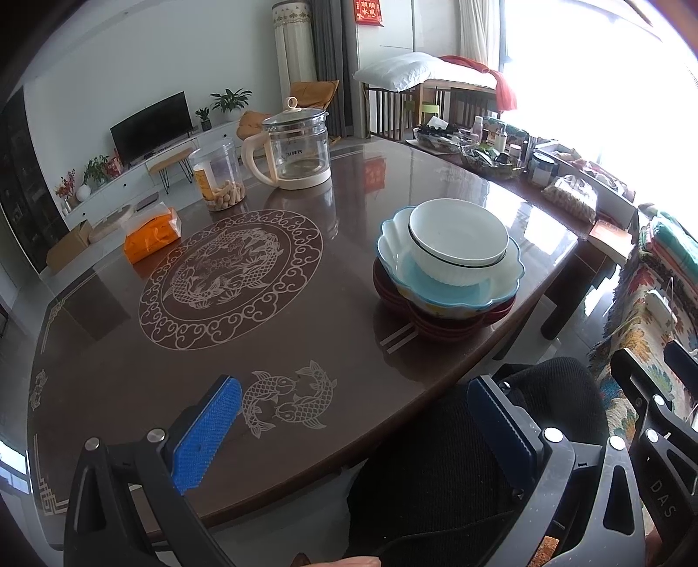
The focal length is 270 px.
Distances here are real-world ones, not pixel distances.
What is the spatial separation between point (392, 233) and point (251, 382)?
24.2cm

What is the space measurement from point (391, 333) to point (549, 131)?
326.9 cm

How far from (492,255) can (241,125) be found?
2392 millimetres

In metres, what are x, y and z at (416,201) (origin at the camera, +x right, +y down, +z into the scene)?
(0.133, -0.209, 0.532)

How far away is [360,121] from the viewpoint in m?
2.24

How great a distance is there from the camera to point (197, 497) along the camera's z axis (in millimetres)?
194

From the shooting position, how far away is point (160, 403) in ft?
0.87

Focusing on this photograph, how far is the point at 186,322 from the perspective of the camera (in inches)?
13.81

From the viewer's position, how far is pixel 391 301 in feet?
1.01

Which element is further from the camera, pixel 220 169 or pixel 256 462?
pixel 220 169

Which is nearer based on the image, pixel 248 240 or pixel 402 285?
pixel 402 285

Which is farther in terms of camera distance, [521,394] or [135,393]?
[135,393]

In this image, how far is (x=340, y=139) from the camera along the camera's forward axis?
230.6 cm

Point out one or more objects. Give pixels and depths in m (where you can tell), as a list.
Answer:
- scalloped light-blue bowl (452, 296): 0.278 m
- white ribbed bowl (458, 242): 0.284 m
- orange tissue pack (151, 236): 0.461 m
- clear snack jar (218, 181)
- glass kettle (297, 151)
- brown glass-topped table (131, 371)

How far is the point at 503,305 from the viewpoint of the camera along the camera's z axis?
27.1 cm

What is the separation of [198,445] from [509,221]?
0.60 meters

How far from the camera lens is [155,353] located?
1.031 feet

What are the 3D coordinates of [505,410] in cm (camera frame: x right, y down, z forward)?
(5.5, 4.0, 8.1)
